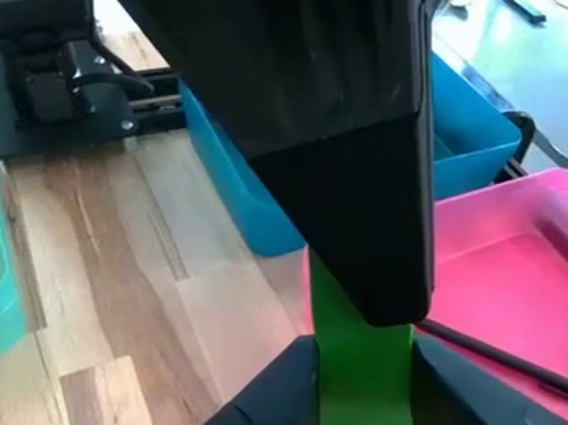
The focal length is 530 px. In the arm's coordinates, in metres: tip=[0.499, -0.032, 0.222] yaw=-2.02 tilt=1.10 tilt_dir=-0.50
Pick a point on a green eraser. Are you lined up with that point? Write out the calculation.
Green eraser: pixel (363, 350)
Spot straight below the gripper: (371, 356)
Gap right in the picture ≈ -0.004 m
Gap up in the picture ≈ -0.004 m
Picture right, in the arm's axes = (cos(yaw), sin(yaw)) = (cos(-2.02), sin(-2.02)) = (-0.434, -0.901)
Picture up, in the arm's axes = (-sin(yaw), cos(yaw)) = (0.901, -0.434)
Move = gap right × picture right + gap up × picture up = -0.004 × (-0.434, -0.901) + (-0.004) × (0.901, -0.434) = (-0.002, 0.005) m
Target = tip + move = (0.499, -0.032) + (-0.002, 0.005) = (0.497, -0.027) m
Length of the move = √((-0.002)² + 0.005²) = 0.005 m
Lined up (within 0.02 m)? 0.005 < 0.02, so yes
